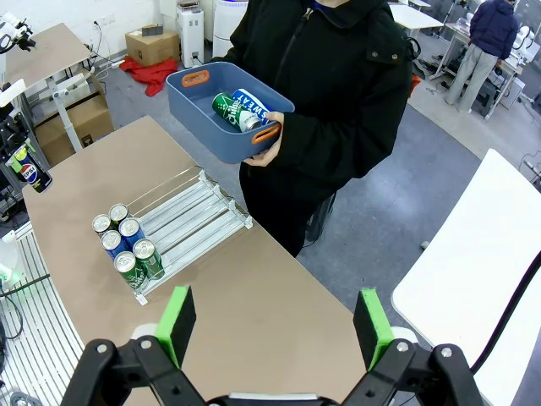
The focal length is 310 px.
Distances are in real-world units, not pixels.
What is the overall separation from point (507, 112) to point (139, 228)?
500.1cm

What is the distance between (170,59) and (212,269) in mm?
2851

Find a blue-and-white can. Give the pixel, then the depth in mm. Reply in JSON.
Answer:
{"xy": [251, 103], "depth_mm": 678}

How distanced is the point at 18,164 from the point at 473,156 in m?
3.425

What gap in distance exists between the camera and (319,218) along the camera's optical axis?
1722 millimetres

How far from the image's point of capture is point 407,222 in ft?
6.694

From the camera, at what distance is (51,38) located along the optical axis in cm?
161.7

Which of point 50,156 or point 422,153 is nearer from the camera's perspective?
point 50,156

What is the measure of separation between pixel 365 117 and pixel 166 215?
0.603 meters

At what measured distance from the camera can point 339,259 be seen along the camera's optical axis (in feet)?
6.006

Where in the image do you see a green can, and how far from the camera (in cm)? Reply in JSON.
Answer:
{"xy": [226, 105], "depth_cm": 68.4}

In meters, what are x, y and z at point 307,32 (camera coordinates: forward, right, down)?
(0.598, 0.083, -0.397)

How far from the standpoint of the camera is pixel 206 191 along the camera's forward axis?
0.921m

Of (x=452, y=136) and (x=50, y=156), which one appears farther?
(x=452, y=136)

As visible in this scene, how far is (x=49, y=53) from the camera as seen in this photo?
4.777ft

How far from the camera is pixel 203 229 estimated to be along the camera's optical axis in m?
0.845

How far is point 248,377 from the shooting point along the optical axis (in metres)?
0.634

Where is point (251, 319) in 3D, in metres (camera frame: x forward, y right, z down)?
(0.718, -0.045, 0.267)

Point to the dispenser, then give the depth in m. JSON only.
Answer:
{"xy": [190, 216], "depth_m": 0.865}

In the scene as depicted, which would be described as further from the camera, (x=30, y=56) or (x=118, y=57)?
(x=118, y=57)
